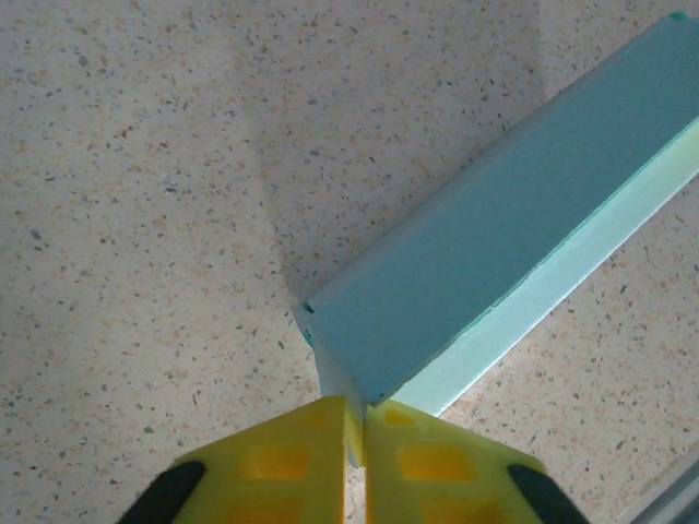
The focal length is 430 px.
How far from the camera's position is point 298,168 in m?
0.21

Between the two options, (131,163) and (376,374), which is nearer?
(376,374)

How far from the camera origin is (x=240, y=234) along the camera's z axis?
20.8 centimetres

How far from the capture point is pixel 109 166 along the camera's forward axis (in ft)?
0.66

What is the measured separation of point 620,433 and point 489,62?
215 millimetres

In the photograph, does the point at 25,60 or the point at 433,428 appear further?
the point at 25,60

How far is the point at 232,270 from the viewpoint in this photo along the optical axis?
0.21 meters

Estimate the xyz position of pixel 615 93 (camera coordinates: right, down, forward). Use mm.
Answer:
(79, -50, 124)

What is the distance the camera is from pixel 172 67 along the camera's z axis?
207 millimetres

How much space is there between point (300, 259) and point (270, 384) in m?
0.06

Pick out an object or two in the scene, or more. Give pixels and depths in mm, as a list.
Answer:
- paper box (492, 262): 109 mm

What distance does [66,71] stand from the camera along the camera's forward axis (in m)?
0.20

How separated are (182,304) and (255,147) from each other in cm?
8.4

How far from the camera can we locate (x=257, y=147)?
21.1cm

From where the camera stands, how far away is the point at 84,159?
0.20 metres

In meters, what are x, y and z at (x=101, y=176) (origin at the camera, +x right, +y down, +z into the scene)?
(-0.118, -0.041, 0.201)

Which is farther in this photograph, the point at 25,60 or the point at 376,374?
the point at 25,60

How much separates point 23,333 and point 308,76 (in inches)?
7.20
